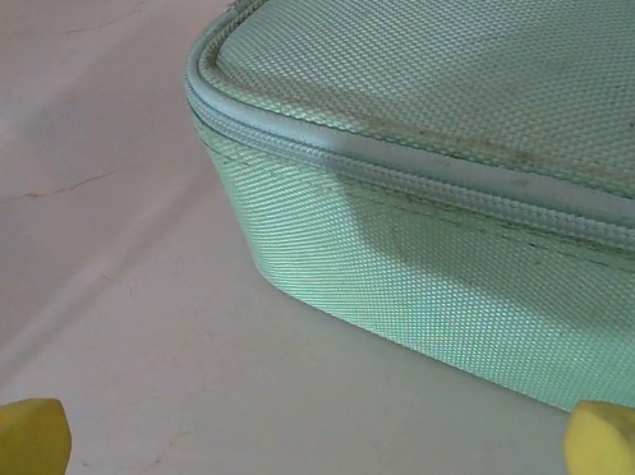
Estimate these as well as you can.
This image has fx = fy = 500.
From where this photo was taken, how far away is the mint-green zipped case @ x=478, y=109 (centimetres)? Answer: 10.9 centimetres.
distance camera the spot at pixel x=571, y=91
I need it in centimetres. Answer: Depth: 10.8 centimetres.
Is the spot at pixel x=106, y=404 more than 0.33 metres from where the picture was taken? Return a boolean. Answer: False
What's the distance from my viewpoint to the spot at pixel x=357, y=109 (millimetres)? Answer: It's 116 millimetres away.
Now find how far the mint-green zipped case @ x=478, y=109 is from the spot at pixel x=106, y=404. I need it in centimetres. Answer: The distance is about 15.4 centimetres.
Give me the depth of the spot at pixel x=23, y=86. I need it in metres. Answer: It's roughly 0.327 metres from the lens.
